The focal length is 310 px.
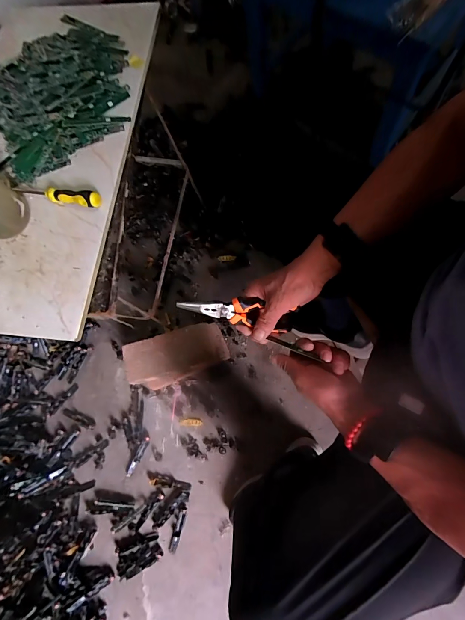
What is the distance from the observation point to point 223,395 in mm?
791

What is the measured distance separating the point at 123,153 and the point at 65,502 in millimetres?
790

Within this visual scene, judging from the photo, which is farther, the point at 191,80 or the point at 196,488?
the point at 191,80

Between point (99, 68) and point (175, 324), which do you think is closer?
point (99, 68)

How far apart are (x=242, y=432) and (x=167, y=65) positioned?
3.576 feet

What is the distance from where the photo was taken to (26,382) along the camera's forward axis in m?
0.88

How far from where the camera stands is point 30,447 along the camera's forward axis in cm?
79.5

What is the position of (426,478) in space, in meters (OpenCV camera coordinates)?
(0.186, 0.160, 0.265)

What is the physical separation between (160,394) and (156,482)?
208 mm

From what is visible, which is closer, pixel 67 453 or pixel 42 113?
pixel 42 113

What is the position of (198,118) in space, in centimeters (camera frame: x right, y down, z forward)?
(-9.1, -57.1, 97.3)

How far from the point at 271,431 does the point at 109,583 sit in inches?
19.21

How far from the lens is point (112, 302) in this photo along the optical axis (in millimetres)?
450

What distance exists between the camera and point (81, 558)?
2.373ft

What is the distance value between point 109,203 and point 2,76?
0.954 feet

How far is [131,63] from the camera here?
53.3cm

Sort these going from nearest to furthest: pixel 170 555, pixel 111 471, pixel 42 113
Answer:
pixel 42 113
pixel 170 555
pixel 111 471

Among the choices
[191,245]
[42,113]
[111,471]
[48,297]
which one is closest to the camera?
[48,297]

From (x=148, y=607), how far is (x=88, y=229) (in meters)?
0.80

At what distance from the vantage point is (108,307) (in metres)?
0.45

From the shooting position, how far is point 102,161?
49.7 centimetres

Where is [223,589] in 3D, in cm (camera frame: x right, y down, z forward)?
(-1.3, 61.7, 65.5)

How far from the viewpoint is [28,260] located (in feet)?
1.55
